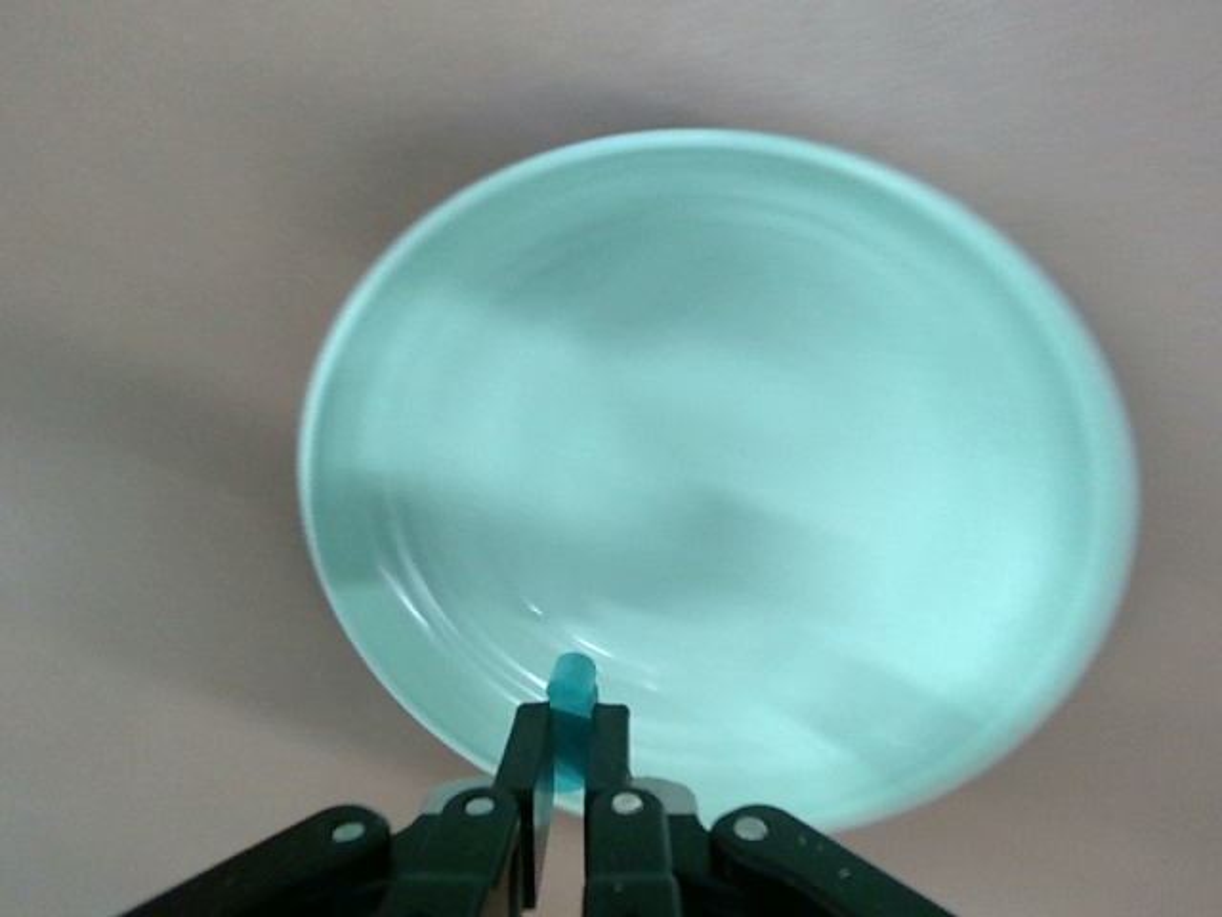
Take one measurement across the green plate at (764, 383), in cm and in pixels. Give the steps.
True size ≈ 20.9 cm
Edge pixels: (310, 386), (1130, 557)
Size in pixels = √((1130 − 310)² + (557 − 386)²) = 838 px
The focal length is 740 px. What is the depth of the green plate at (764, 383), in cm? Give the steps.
Depth = focal length × true size ÷ size in pixels = 740 × 20.9 ÷ 838 = 18.5 cm
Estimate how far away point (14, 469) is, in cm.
22.9
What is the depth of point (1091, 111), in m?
0.153
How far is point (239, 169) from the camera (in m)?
0.180
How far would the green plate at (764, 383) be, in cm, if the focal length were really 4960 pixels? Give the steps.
Depth = focal length × true size ÷ size in pixels = 4960 × 20.9 ÷ 838 = 123.7 cm
